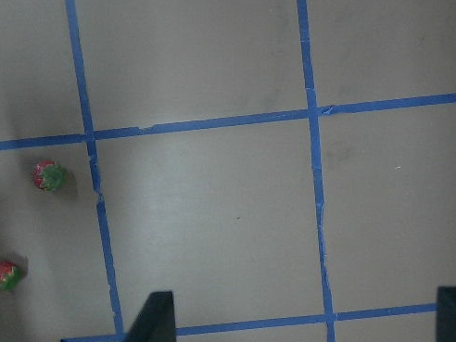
fingertip approach distance the strawberry at (x=49, y=172) (cm)	28.8
